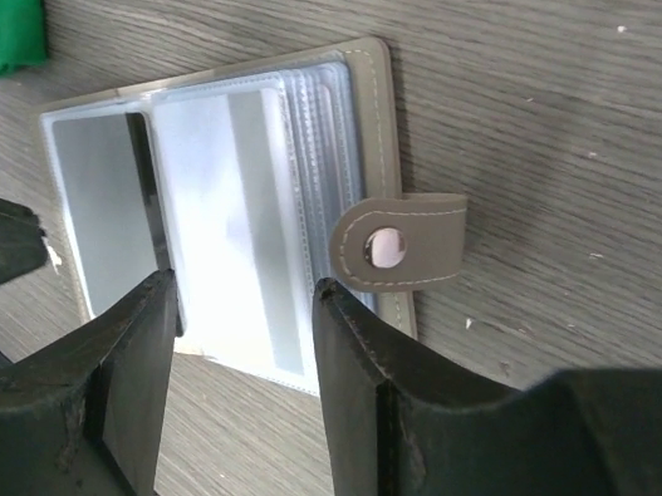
Measure the sideways offset of the card holder at pixel (225, 168) from the jaws. Answer in centimetres.
left: 0.5 cm

how far in front of the tool tip is the card holder at pixel (225, 168), along the approach
Answer in centimetres.
3.4 cm

